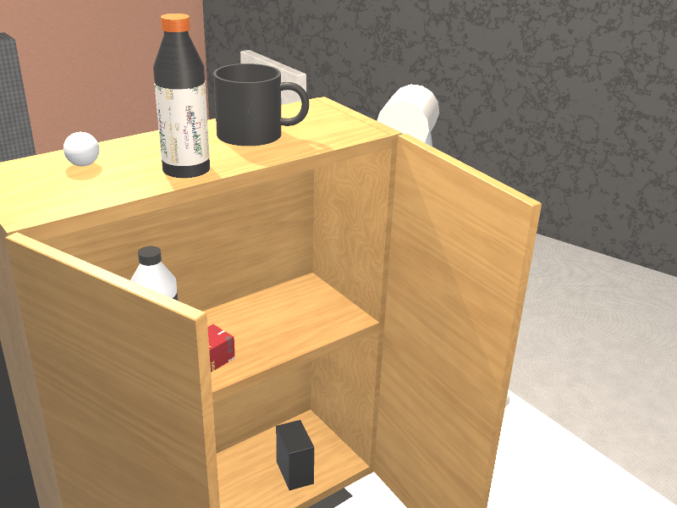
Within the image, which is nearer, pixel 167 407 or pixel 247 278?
pixel 167 407

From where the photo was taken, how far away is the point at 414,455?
1.189 m

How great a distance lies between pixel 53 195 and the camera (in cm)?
82.4

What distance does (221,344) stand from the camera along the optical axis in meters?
1.038

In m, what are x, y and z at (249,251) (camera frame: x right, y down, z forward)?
(-0.138, -0.005, 1.178)

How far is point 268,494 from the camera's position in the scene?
1.250 meters

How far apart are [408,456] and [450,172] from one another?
50.0cm

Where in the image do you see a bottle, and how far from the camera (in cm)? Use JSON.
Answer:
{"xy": [181, 101], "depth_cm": 82.8}

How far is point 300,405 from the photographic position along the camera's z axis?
1.409m

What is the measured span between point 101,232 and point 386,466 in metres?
0.614

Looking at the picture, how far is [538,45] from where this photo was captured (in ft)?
11.561

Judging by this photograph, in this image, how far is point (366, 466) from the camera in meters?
1.310

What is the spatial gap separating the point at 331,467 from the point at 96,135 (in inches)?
134.68

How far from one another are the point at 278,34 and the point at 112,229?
3581 mm

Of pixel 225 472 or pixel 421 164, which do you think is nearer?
pixel 421 164

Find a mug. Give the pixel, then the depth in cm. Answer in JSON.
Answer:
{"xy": [252, 104], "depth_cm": 93.7}

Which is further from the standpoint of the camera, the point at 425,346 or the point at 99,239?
the point at 425,346

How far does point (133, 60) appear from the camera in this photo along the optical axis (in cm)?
432.3

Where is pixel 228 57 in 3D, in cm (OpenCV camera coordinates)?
(-68.0, -120.7, 468.2)
